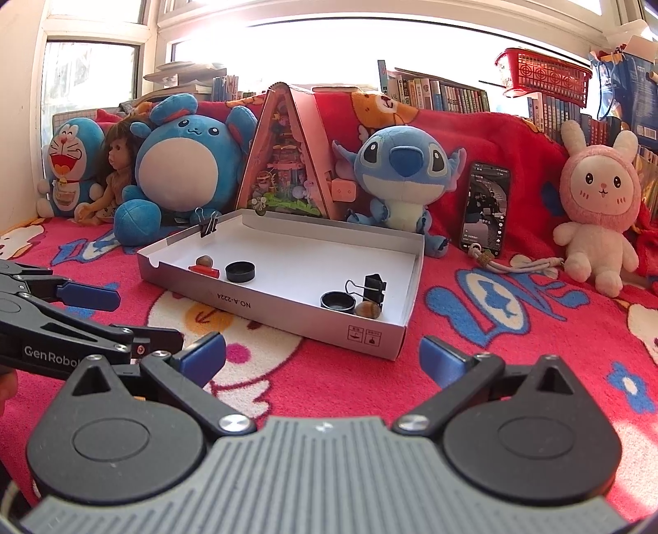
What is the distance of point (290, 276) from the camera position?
0.35 metres

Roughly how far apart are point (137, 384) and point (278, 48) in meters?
0.87

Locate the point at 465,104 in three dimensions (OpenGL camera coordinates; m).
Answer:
(0.273, 0.306, -0.495)

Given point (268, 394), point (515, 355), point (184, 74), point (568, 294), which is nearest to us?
point (268, 394)

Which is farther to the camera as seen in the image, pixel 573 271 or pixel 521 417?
pixel 573 271

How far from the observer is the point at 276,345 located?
0.24 meters

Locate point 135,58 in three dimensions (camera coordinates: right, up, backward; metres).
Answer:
(-0.613, 0.655, -0.682)

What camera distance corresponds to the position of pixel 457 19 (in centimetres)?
51.2

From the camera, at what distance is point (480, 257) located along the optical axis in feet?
1.30

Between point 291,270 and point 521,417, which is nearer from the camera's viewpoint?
point 521,417

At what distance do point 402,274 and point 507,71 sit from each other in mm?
488

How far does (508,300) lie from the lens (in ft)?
1.02

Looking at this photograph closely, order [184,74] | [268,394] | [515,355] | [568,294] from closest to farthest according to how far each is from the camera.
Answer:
[268,394], [515,355], [568,294], [184,74]

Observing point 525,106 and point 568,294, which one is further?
point 525,106

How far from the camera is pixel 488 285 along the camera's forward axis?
342 mm

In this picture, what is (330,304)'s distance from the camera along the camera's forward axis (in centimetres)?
28.9

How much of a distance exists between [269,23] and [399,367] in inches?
34.54

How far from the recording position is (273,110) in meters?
0.42

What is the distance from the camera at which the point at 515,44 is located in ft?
1.62

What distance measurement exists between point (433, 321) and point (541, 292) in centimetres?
18.8

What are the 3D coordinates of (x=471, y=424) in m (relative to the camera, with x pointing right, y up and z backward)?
(0.030, -0.033, -0.051)

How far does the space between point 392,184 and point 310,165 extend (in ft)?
0.40

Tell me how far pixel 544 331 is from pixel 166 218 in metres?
0.58
